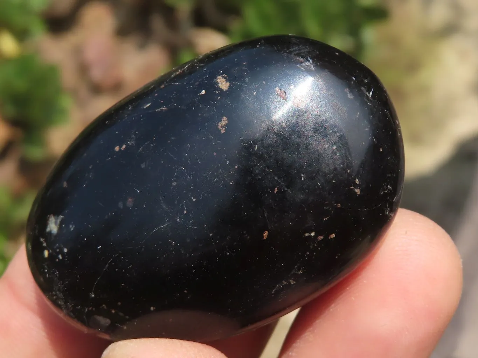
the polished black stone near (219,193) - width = 3.9 centimeters
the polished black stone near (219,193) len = 5.8 centimeters
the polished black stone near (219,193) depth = 10.3 centimeters
